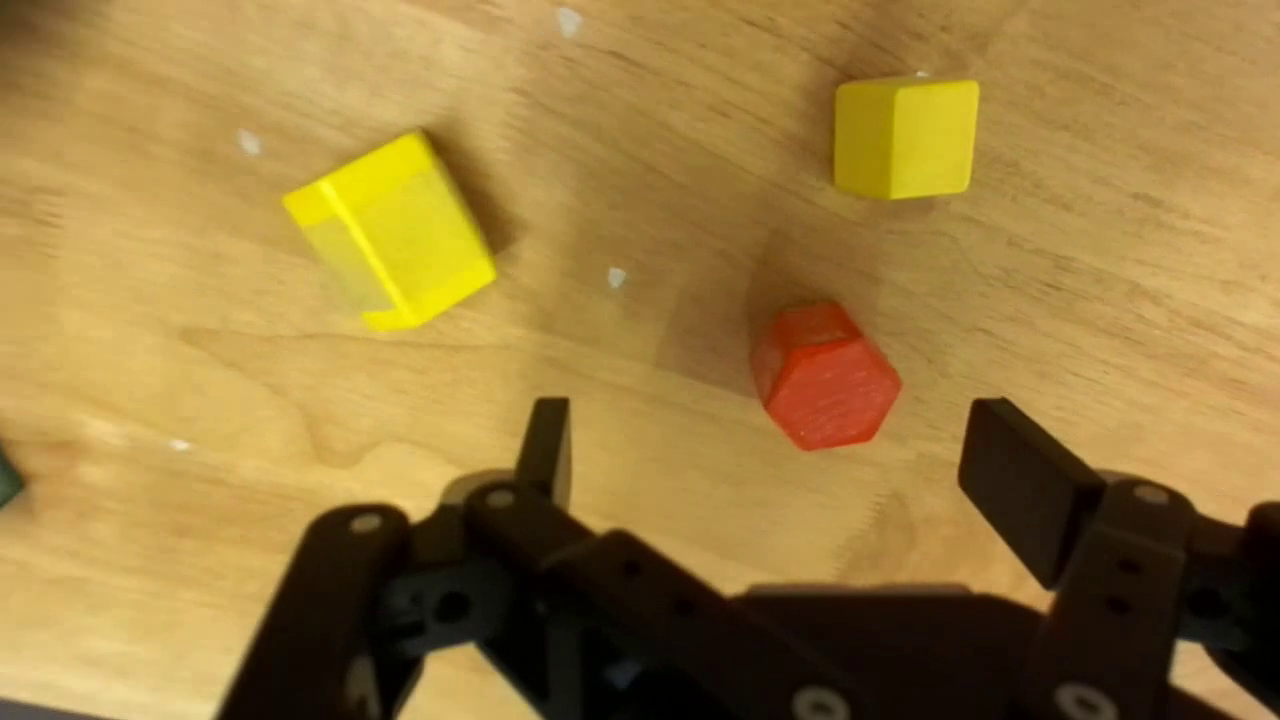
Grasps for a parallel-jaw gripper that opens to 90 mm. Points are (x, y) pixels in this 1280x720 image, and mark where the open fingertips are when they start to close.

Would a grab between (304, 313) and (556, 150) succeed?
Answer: Yes

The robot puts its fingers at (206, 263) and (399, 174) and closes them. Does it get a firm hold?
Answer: No

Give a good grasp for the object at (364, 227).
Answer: [[318, 265], [510, 167]]

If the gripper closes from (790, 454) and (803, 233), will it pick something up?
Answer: Yes

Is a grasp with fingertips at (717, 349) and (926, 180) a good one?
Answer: No

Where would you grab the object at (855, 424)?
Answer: [[725, 393], [897, 307]]

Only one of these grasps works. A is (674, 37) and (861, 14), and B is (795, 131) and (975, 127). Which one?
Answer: B

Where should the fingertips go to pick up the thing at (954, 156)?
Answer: [[789, 72], [980, 169]]

